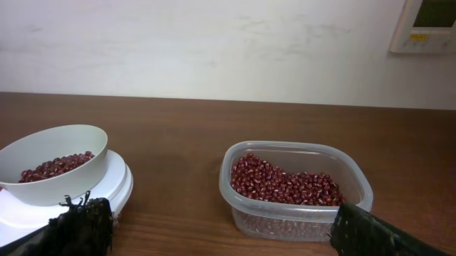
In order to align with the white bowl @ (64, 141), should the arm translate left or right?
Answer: Left.
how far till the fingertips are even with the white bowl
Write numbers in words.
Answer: Twenty-one centimetres.
